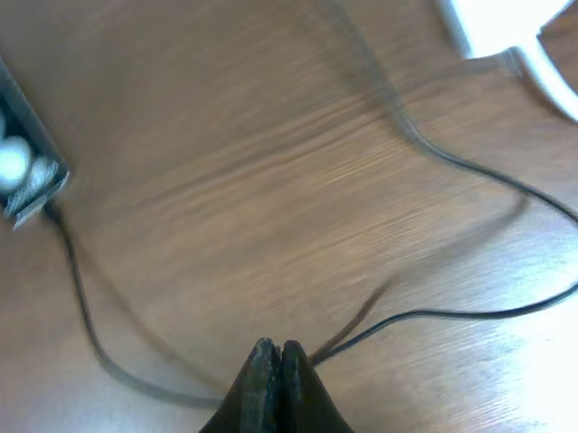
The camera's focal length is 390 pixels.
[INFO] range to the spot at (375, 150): 12 inches
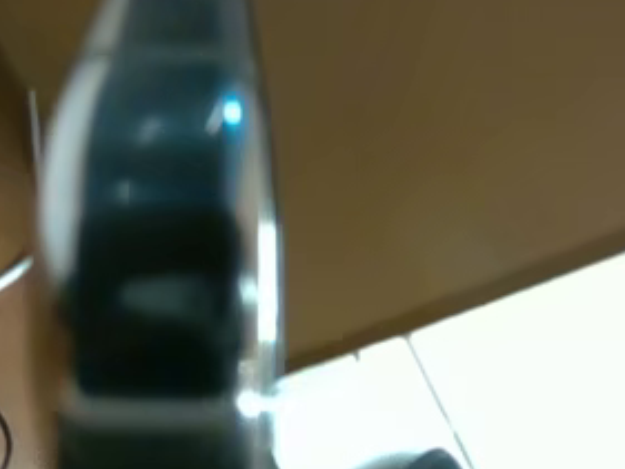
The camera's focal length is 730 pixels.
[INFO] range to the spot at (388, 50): 32 inches
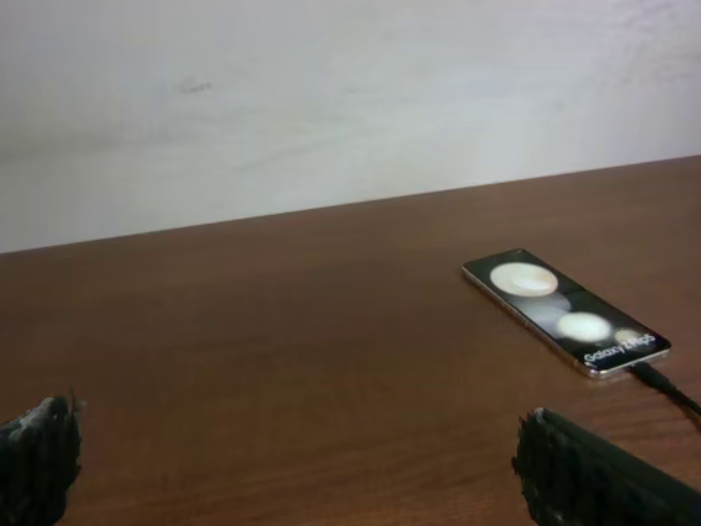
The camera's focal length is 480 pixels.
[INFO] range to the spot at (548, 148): 26 inches
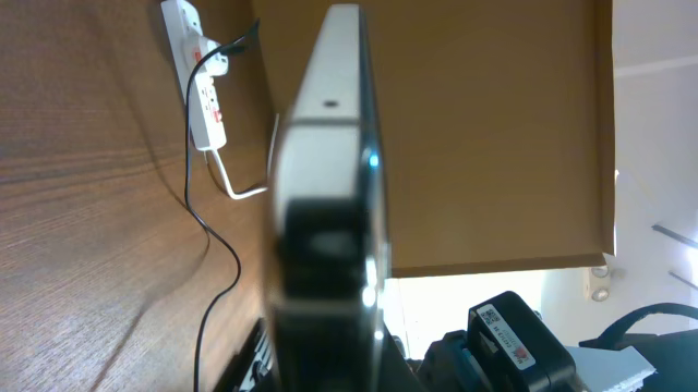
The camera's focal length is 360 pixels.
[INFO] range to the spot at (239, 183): 25 inches
